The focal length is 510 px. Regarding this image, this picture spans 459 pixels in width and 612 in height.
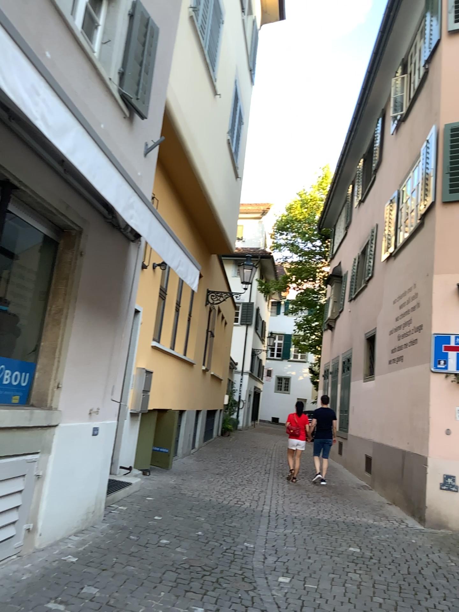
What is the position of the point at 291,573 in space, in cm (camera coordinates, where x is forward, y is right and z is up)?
(431, 53, -233)

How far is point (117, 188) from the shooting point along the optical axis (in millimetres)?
2984

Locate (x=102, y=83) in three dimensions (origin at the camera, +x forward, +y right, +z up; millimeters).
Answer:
(4496, -1112, 1907)

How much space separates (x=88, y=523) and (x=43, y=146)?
3455mm

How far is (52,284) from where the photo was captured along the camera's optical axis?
434 centimetres

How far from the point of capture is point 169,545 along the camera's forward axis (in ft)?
15.0

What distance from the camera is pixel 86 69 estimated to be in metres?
4.14

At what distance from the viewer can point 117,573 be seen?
3768mm

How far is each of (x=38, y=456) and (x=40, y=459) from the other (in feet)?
0.15

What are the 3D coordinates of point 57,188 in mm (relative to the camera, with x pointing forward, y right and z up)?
(4066, -1369, 884)

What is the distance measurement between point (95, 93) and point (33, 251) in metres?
1.51

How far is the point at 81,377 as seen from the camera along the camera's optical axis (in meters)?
4.57

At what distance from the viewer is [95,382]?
191 inches

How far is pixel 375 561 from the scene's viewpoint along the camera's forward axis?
16.0ft

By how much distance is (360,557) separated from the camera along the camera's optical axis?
4.97 m
